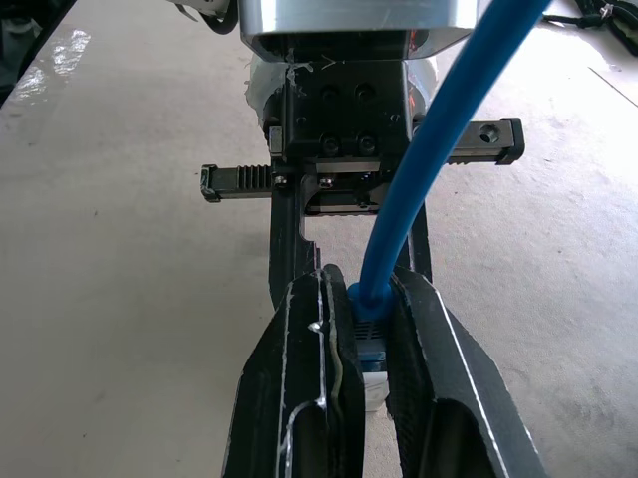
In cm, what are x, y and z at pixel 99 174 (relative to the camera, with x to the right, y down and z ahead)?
(-11.2, -3.4, 20.2)

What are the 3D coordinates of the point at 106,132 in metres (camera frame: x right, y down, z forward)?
(-0.121, -0.063, 0.226)

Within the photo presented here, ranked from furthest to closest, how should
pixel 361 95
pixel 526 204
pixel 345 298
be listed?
pixel 526 204
pixel 361 95
pixel 345 298

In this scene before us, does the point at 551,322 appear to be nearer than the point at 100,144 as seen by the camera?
Yes

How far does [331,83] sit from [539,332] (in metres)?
0.119

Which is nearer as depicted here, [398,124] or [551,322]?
[398,124]

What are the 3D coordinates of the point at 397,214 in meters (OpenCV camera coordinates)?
(0.013, -0.004, 0.063)

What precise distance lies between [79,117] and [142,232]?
4.71 inches

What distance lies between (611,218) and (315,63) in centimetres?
16.8

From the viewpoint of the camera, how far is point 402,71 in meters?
0.103

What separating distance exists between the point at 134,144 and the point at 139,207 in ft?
0.176

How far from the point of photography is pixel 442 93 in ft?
0.181

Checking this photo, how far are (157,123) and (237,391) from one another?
0.684 feet

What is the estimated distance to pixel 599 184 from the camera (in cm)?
20.1

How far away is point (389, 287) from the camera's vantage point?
75mm

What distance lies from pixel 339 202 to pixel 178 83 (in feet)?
0.608

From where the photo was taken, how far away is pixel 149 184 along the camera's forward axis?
0.195 meters

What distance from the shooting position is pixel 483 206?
18.7cm

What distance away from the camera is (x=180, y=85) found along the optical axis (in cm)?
25.6

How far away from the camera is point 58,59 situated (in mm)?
284

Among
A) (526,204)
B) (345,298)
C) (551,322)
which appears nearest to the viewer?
(345,298)

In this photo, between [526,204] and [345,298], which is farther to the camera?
[526,204]

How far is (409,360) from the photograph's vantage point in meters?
0.065
